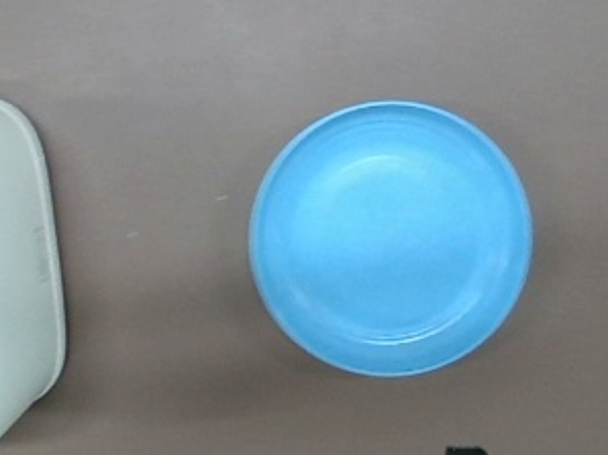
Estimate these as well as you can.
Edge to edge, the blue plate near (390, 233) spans 202 mm.
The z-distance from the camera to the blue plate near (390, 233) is 584 mm.
